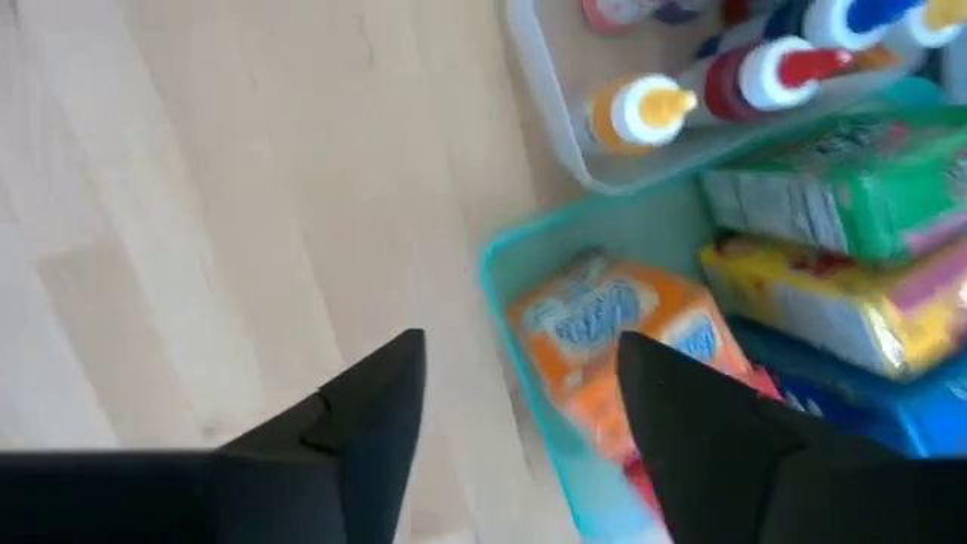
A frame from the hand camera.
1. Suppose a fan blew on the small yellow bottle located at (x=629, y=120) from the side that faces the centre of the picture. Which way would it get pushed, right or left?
right
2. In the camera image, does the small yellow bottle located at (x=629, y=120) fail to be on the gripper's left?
yes
